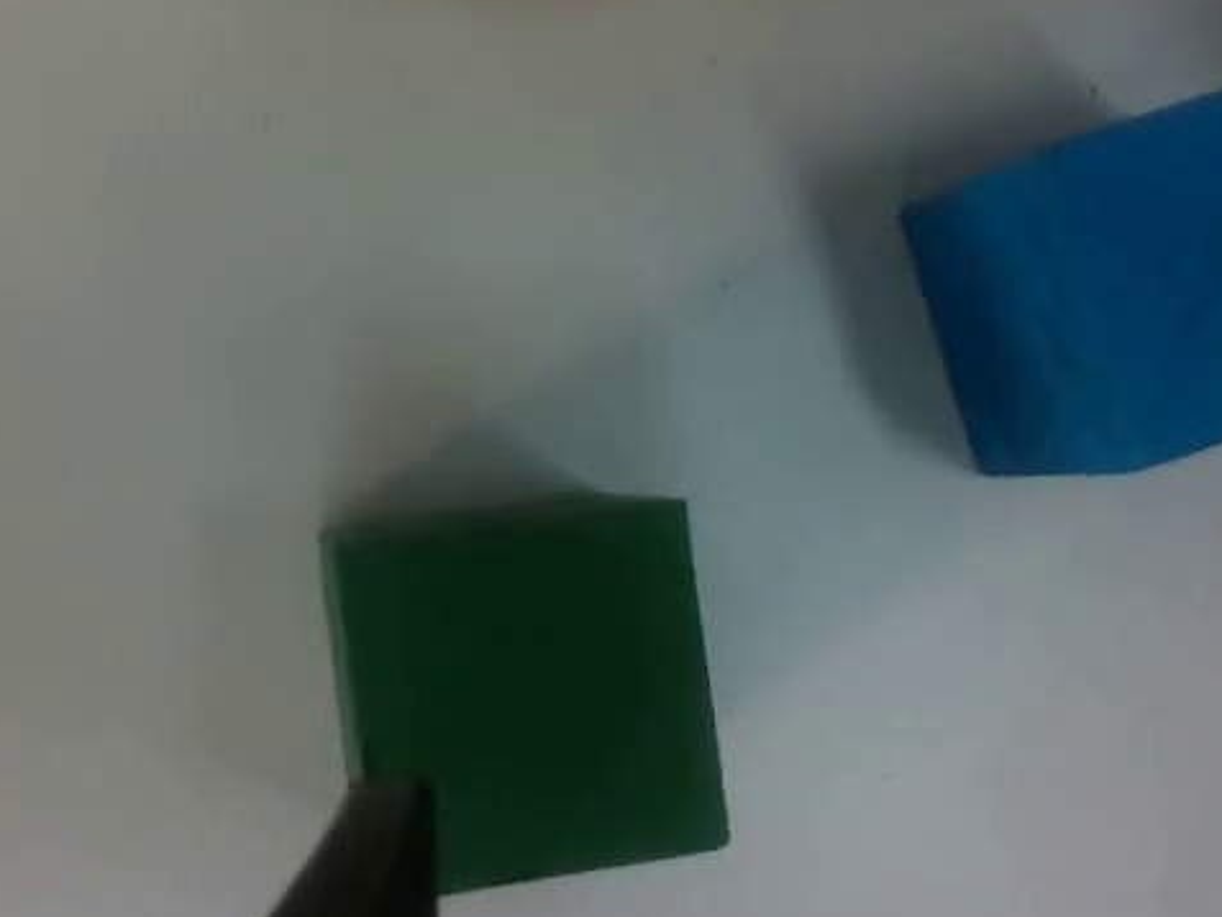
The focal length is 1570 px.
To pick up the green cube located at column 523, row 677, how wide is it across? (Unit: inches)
2.0

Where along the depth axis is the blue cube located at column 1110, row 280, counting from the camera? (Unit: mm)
230

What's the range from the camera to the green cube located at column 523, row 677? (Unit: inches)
8.4

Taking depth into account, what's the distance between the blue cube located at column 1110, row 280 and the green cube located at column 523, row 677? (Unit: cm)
10.3

